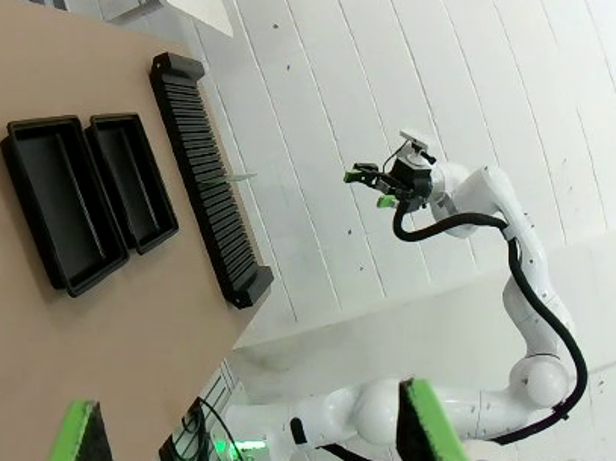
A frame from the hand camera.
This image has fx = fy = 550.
### From where this photo was taken, how far away is the trays near (65, 203)? (in meters)
0.59 metres

### The surface at (600, 17): how much farther than the surface at (171, 457)? (in meters)
1.00 metres

### Checking: how far is the surface at (588, 92) from my camera right now? (in meters)
1.93 metres

### Work out how far the surface at (562, 115) is from the camera's viewpoint. (in meters)
1.96 metres

### Looking at this photo, what's the depth of the surface at (280, 277)? (in meters)
2.23 metres

### Depth estimate for the surface at (556, 443), please. (in meters)
2.16 metres

